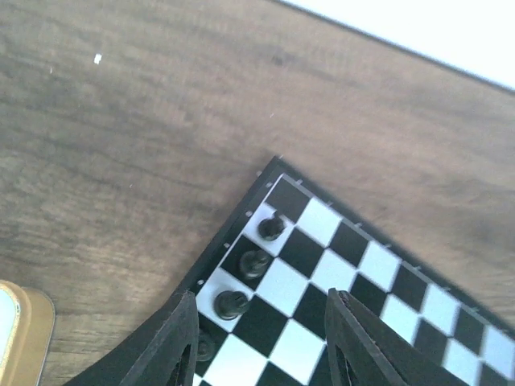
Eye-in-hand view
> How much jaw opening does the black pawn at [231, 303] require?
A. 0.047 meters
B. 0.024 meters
B
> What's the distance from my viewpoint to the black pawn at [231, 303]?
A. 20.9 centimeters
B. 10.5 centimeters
A
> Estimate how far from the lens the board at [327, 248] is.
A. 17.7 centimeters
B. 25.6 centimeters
B
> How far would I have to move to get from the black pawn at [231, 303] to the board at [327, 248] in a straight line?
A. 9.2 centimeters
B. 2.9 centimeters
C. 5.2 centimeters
A
